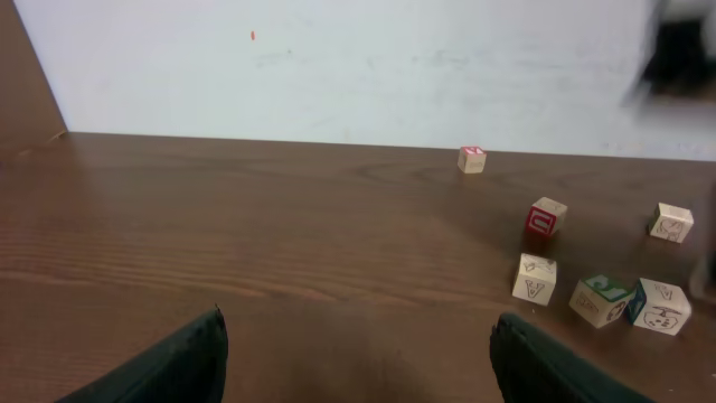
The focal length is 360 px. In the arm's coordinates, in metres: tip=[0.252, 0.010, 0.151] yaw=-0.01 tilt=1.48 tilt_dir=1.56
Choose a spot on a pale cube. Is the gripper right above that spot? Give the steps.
Pale cube: pixel (535, 279)
Where the gripper would land: below the picture
Error right in the picture: about 0.155 m
Error up in the picture: about 0.166 m
Picture right, in the arm's axes = (cos(yaw), sin(yaw)) = (cos(-0.01), sin(-0.01)) = (1.000, -0.010)
Picture up, in the arm's axes = (-sin(yaw), cos(yaw)) = (0.010, 1.000)
Move = error right * picture right + error up * picture up = 0.155 * (1.000, -0.010) + 0.166 * (0.010, 1.000) = (0.157, 0.164) m
Target = tip + move = (0.252, 0.010) + (0.157, 0.164) = (0.409, 0.174) m
Distance to move = sqrt(0.157^2 + 0.164^2) = 0.227 m
Lined up (within 0.02 m)? 0.227 >= 0.02, so no
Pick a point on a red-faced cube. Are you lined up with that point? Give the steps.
Red-faced cube: pixel (546, 216)
Where the gripper would land: below the picture
Error right in the picture: about 0.208 m
Error up in the picture: about 0.265 m
Picture right, in the arm's axes = (cos(yaw), sin(yaw)) = (cos(-0.01), sin(-0.01)) = (1.000, -0.010)
Picture up, in the arm's axes = (-sin(yaw), cos(yaw)) = (0.010, 1.000)
Move = error right * picture right + error up * picture up = 0.208 * (1.000, -0.010) + 0.265 * (0.010, 1.000) = (0.211, 0.263) m
Target = tip + move = (0.252, 0.010) + (0.211, 0.263) = (0.463, 0.273) m
Distance to move = sqrt(0.211^2 + 0.263^2) = 0.337 m
Lined up (within 0.02 m)? 0.337 >= 0.02, so no
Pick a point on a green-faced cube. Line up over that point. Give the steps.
Green-faced cube: pixel (601, 301)
Where the gripper would land: below the picture
Error right in the picture: about 0.201 m
Error up in the picture: about 0.143 m
Picture right, in the arm's axes = (cos(yaw), sin(yaw)) = (cos(-0.01), sin(-0.01)) = (1.000, -0.010)
Picture up, in the arm's axes = (-sin(yaw), cos(yaw)) = (0.010, 1.000)
Move = error right * picture right + error up * picture up = 0.201 * (1.000, -0.010) + 0.143 * (0.010, 1.000) = (0.202, 0.141) m
Target = tip + move = (0.252, 0.010) + (0.202, 0.141) = (0.454, 0.151) m
Distance to move = sqrt(0.202^2 + 0.141^2) = 0.246 m
Lined up already (within 0.02 m)? 0.246 >= 0.02, so no
